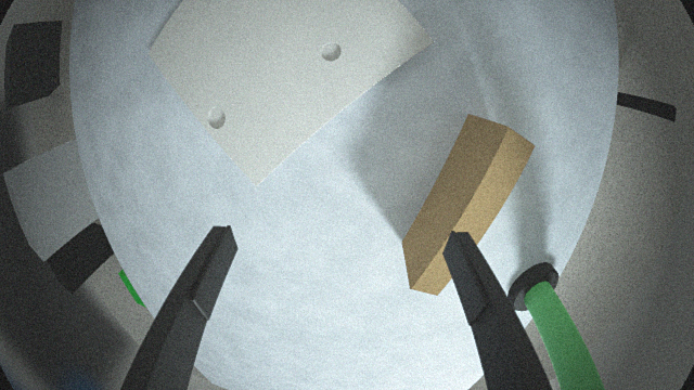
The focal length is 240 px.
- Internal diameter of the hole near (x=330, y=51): 1.7 centimetres
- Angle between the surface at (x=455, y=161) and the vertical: 0°
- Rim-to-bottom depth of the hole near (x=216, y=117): 0.6 centimetres
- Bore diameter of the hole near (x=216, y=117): 2.3 centimetres
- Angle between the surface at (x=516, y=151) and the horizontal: 0°
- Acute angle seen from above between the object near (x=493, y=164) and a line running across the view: 70°
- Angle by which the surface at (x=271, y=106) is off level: 0°
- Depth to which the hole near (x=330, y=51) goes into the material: 0.5 centimetres
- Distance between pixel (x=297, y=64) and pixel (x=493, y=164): 17.4 centimetres
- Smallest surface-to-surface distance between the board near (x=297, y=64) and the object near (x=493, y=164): 7.2 centimetres
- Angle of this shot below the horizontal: 65°
